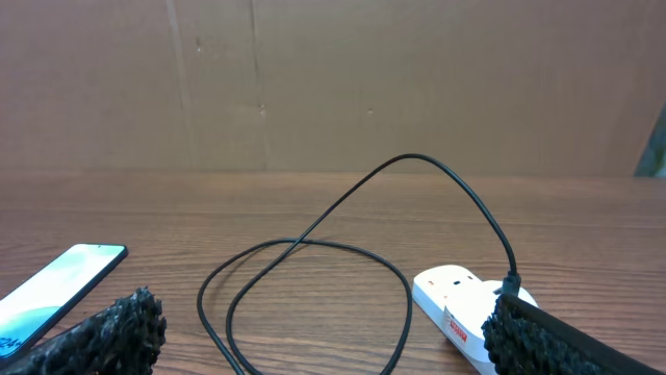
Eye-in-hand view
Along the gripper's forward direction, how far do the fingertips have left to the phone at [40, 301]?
approximately 186 millimetres
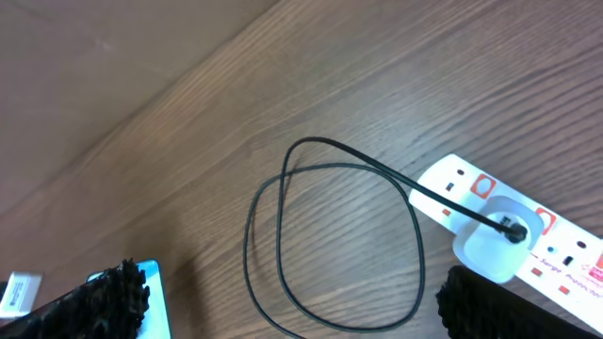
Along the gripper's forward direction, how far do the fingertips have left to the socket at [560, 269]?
approximately 127 millimetres
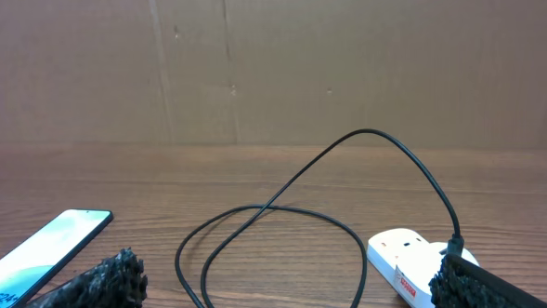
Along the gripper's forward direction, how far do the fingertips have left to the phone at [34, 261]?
approximately 186 millimetres
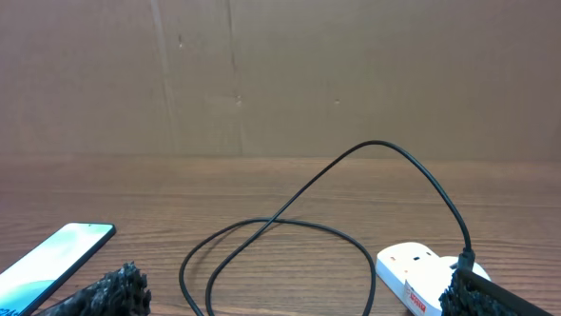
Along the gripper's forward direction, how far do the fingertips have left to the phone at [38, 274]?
approximately 188 millimetres
